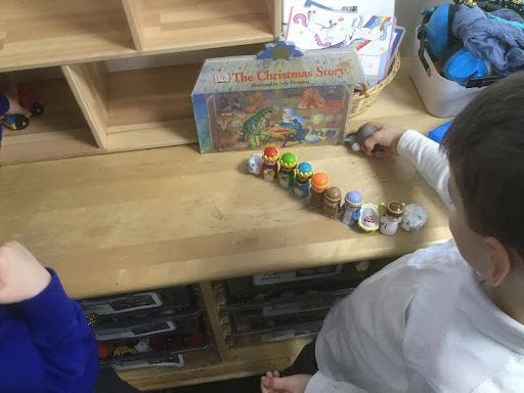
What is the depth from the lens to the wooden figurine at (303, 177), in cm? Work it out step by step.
Edge pixels: (306, 161), (300, 197)
Real size parallel to the image plane ≈ 6.8 cm
Size in pixels = sqrt((306 - 300)^2 + (197 - 161)^2) = 36 px
Focal length ≈ 460 px
Distance = focal length * real size / size in pixels = 460 * 6.8 / 36 = 86.9 cm
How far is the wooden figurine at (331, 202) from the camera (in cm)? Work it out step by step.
Edge pixels: (334, 186), (329, 217)
Real size parallel to the image plane ≈ 5.6 cm
Size in pixels = sqrt((334 - 329)^2 + (217 - 186)^2) = 31 px
Distance = focal length * real size / size in pixels = 460 * 5.6 / 31 = 83.1 cm
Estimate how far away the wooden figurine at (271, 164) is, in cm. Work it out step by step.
Edge pixels: (271, 146), (268, 181)
Real size parallel to the image plane ≈ 6.9 cm
Size in pixels = sqrt((271 - 268)^2 + (181 - 146)^2) = 35 px
Distance = focal length * real size / size in pixels = 460 * 6.9 / 35 = 90.7 cm
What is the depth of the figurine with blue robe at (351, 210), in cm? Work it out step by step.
Edge pixels: (355, 190), (347, 225)
Real size parallel to the image plane ≈ 6.4 cm
Size in pixels = sqrt((355 - 347)^2 + (225 - 190)^2) = 36 px
Distance = focal length * real size / size in pixels = 460 * 6.4 / 36 = 81.8 cm
